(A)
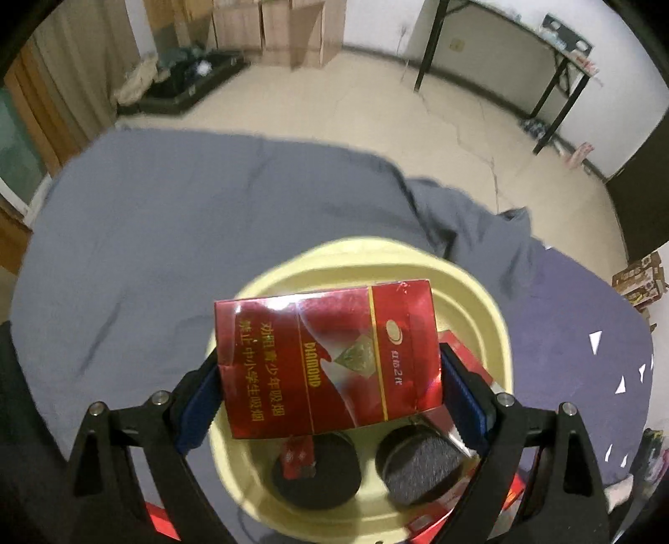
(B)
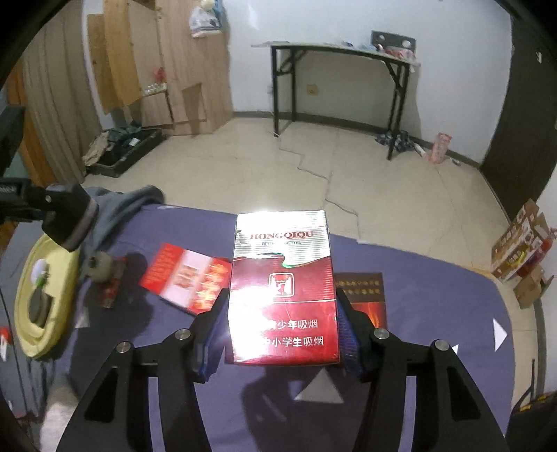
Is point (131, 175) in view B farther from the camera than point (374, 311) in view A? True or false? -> True
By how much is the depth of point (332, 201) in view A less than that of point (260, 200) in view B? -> 0.738 metres
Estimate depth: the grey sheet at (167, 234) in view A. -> 0.220 metres
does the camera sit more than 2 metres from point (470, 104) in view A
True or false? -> False
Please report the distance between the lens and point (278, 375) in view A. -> 0.090 metres
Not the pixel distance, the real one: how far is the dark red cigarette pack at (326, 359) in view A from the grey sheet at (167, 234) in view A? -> 0.221 metres
